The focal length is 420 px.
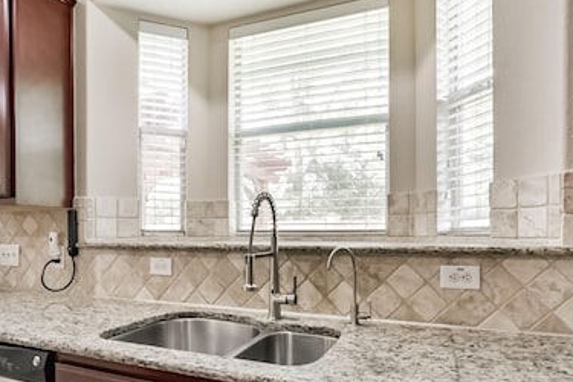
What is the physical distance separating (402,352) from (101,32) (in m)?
2.10

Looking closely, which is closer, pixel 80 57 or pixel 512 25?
pixel 512 25

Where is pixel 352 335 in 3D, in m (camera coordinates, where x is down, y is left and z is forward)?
(0.48, -0.22, 1.38)

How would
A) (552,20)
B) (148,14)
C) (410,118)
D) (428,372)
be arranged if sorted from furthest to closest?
(148,14) > (410,118) > (552,20) > (428,372)

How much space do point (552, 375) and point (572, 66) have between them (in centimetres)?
93

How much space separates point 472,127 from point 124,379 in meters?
1.56

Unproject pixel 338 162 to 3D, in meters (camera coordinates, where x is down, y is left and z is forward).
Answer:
(-0.13, -0.26, 2.14)

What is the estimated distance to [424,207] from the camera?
1.92 meters

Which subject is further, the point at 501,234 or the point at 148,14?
the point at 148,14

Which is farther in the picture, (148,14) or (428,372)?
(148,14)

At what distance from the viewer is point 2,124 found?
193 centimetres

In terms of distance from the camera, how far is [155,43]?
7.87ft

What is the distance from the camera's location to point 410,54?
2.04 metres

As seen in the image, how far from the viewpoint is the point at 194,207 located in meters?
2.39

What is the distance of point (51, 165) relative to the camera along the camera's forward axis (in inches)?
81.6

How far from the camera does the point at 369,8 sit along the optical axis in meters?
2.12

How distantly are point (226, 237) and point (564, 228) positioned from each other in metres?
1.54

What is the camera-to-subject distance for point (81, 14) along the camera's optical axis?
7.35ft

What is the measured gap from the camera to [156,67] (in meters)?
2.39

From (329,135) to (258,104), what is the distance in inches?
17.5

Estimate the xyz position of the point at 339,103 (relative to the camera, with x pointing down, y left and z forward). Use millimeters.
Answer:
(-433, -266, 2161)

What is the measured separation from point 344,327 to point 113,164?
1.48m

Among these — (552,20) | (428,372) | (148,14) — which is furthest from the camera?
(148,14)
